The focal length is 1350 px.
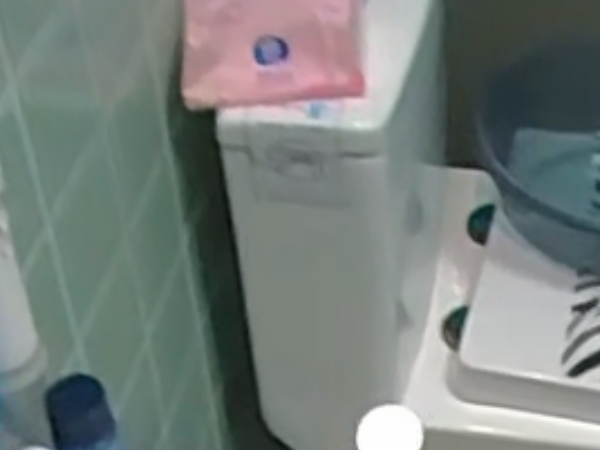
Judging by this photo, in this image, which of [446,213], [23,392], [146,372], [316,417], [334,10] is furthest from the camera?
[446,213]

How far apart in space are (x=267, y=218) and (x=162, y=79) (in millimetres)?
145

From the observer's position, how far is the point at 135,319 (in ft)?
3.488

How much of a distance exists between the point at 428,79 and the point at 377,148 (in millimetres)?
322

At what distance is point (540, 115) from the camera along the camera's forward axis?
131.4cm

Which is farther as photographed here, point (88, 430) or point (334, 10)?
point (334, 10)

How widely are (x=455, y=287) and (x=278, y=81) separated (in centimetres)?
45.3

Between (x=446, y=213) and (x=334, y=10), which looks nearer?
(x=334, y=10)

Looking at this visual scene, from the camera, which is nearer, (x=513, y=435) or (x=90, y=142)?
(x=90, y=142)

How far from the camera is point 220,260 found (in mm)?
1112

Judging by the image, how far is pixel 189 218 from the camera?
1.066m

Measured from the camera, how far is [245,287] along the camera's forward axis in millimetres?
1138

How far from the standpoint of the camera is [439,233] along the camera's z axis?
1.351 metres

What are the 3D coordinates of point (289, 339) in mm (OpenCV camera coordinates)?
(-9, 99, 1174)

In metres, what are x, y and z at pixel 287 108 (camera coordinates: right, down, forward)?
(-0.008, -0.082, 0.948)

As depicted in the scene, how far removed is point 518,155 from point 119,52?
0.517m

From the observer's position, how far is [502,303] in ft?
3.870

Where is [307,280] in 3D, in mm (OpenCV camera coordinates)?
(7, 47, 1128)

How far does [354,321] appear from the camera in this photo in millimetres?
1158

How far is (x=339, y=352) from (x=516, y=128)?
1.015ft

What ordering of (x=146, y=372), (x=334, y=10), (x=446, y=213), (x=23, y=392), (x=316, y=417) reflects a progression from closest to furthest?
(x=23, y=392) < (x=334, y=10) < (x=146, y=372) < (x=316, y=417) < (x=446, y=213)

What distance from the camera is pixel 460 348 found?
117.1 centimetres

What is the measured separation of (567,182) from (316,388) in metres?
0.322
